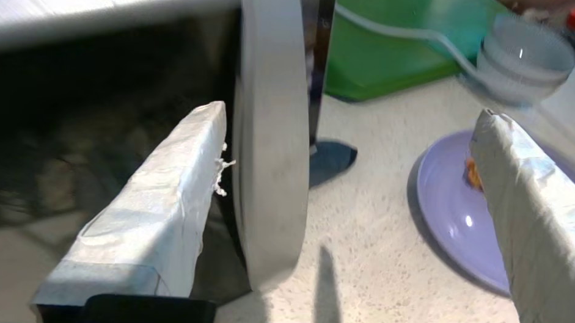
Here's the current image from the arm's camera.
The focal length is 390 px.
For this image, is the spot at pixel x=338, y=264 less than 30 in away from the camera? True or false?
True.
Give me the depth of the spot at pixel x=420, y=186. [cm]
Around 39.4 cm.
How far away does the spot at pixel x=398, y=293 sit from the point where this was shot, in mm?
346 mm.
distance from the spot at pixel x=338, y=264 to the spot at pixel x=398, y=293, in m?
Roughly 0.057 m.
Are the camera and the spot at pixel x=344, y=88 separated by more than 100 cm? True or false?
False.
